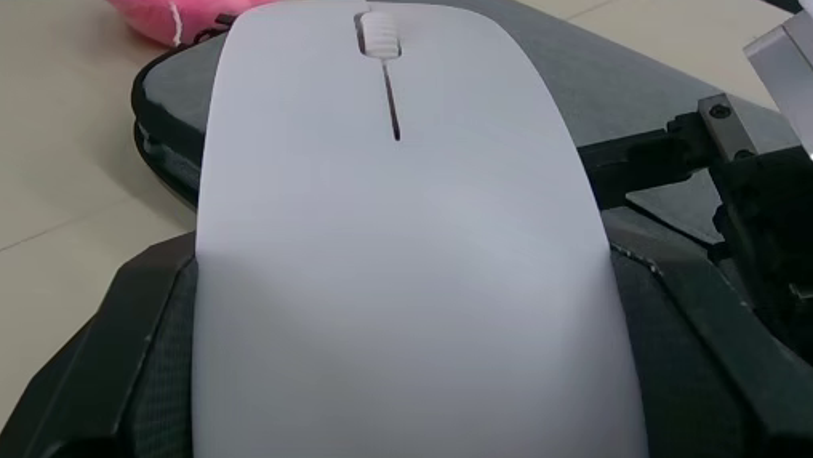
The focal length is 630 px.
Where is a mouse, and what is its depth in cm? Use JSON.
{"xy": [420, 397], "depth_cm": 7.0}
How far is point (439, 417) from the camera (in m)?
0.07
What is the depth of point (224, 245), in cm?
7.7
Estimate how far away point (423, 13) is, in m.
0.12
